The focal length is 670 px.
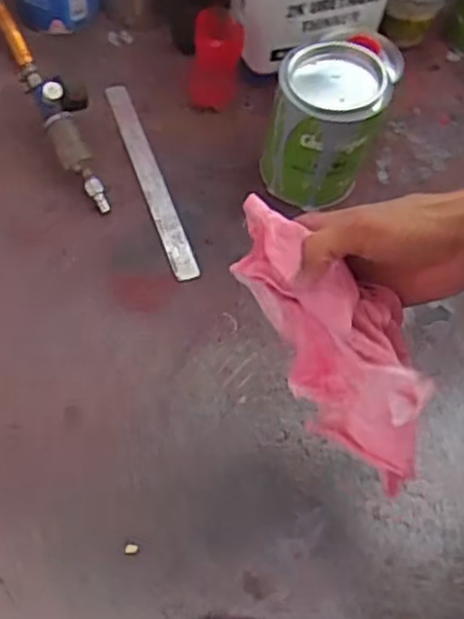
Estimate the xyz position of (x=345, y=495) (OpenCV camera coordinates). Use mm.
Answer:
(100, 166, 590)

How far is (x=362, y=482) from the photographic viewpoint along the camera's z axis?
596 mm

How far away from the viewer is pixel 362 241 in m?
0.441

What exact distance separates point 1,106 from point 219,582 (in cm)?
59.0

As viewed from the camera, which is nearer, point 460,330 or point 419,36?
point 460,330

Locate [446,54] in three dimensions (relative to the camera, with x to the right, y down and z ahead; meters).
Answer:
(0.281, -0.334, 0.926)

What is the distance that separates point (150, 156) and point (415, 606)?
0.535 meters

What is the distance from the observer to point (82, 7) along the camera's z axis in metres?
0.849

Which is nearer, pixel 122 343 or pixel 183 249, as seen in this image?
pixel 122 343

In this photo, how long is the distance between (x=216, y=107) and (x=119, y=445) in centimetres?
44.2

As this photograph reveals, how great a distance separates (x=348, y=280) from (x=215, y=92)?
0.436m

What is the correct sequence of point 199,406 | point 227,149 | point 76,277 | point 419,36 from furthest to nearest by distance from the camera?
point 419,36 → point 227,149 → point 76,277 → point 199,406

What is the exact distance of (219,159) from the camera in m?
0.816

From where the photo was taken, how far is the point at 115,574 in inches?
20.72

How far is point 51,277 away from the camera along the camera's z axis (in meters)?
0.678

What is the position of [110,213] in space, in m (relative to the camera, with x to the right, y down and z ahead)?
(-0.132, -0.102, 0.720)

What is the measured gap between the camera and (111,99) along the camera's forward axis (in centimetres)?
82.3

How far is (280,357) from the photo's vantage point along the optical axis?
0.649m

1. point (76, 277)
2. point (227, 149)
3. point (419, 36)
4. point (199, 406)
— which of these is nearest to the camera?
point (199, 406)

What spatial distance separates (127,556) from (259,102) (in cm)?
56.3

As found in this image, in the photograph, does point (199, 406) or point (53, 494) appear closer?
point (53, 494)

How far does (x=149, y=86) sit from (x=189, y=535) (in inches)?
21.68

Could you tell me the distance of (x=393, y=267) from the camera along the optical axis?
1.508 feet
